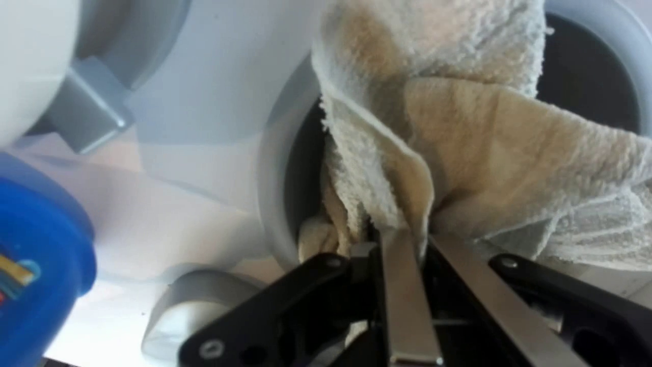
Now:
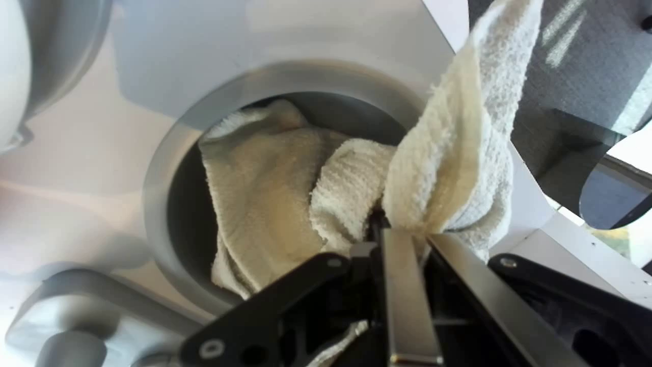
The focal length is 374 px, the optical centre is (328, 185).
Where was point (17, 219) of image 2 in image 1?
[134, 220]
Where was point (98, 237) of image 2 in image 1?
[218, 234]
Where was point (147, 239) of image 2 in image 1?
[272, 232]
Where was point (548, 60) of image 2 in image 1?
out of view
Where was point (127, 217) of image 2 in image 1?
[247, 208]
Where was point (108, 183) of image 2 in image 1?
[223, 168]
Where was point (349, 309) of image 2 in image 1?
on the gripper
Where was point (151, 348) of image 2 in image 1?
hidden
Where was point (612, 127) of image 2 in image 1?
out of view
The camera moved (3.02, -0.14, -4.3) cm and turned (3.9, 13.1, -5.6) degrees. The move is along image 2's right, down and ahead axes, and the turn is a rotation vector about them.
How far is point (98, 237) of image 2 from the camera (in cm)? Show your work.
Match in image 1: (218, 234)
Lens distortion: small
With the camera's turn undone = (218, 234) rotated by (-3.9, -13.1, 5.6) degrees = (108, 250)
Disparity in y = 250 - 237 = 13 px
Pixels from centre = 250 - 185 = 65 px
Depth = (focal length × move down - pixels from centre × move ahead) / disparity = (374 × (-0.14) - 65 × (-4.3)) / 13 = (-52.36 - (-279.5)) / 13 = 227.14 / 13 = 17.5 cm
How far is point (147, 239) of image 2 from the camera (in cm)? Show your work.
Match in image 1: (272, 232)
Lens distortion: small
With the camera's turn undone = (272, 232) rotated by (-3.9, -13.1, 5.6) degrees = (173, 252)
Disparity in x = 173 - 147 = 26 px
Pixels from centre = 173 - 328 = -155 px
Depth = (focal length × move right - pixels from centre × move ahead) / disparity = (374 × 3.02 - (-155) × (-4.3)) / 26 = (1129.48 - 666.5) / 26 = 462.98 / 26 = 17.8 cm
